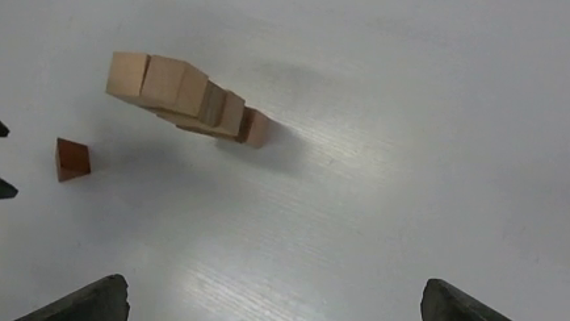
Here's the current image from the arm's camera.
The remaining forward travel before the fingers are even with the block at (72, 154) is 29.0 cm.
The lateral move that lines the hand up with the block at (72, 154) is 21.0 cm left.
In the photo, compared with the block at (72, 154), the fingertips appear lower.
